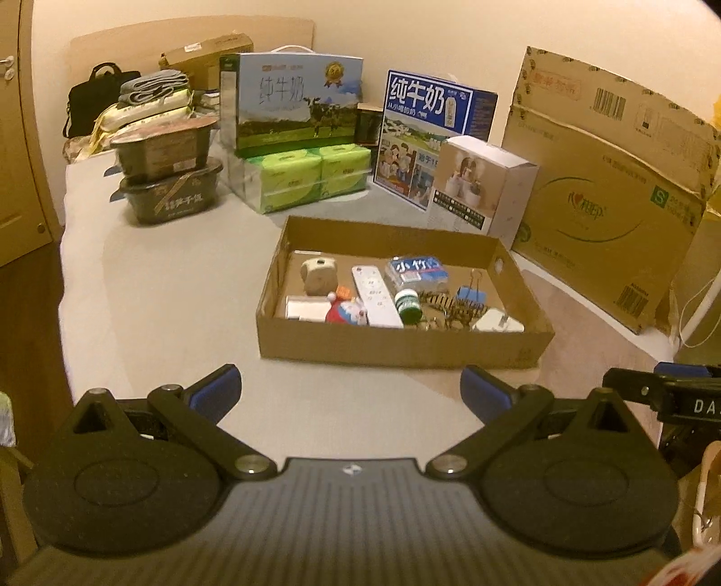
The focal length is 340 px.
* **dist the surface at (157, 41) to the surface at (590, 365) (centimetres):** 181
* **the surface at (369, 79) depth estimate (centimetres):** 142
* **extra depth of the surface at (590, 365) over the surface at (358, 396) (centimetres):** 5
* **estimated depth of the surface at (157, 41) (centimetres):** 100
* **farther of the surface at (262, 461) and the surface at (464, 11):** surface at (464, 11)
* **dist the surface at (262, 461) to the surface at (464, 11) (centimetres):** 147
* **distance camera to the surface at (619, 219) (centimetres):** 41
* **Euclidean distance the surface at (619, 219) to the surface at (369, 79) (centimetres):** 139
